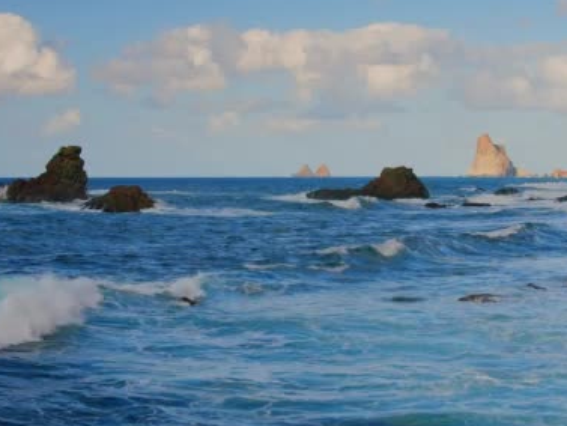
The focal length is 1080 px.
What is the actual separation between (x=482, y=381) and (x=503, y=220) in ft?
174

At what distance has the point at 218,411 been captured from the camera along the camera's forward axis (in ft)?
44.7

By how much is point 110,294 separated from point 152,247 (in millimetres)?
19375

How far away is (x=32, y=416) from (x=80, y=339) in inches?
262

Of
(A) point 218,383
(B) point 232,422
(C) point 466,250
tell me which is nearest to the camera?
(B) point 232,422

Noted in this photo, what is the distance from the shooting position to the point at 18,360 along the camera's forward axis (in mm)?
17605

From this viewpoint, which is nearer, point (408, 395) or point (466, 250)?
point (408, 395)

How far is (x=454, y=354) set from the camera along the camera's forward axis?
1770 centimetres

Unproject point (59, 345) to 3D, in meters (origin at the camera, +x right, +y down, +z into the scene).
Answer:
(-3.95, 2.34, 19.28)

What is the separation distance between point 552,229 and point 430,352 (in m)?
35.9

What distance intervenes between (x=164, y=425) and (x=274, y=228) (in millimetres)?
47682

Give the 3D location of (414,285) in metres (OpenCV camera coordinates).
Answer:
(3.68, 2.03, 30.13)

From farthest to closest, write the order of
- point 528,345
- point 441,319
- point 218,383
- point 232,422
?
point 441,319
point 528,345
point 218,383
point 232,422

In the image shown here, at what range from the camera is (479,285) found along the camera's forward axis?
2976cm

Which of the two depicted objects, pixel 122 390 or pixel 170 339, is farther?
pixel 170 339

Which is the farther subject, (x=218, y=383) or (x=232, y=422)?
(x=218, y=383)

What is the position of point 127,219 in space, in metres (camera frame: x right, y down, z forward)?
(-9.69, 0.37, 67.47)

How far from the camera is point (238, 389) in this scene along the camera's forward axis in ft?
49.5

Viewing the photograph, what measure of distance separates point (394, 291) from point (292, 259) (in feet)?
32.2

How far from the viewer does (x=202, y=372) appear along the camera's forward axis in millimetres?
16495

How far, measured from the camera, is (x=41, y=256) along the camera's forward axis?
41.6m

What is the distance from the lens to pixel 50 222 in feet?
203

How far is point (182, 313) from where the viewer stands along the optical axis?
23.9 meters
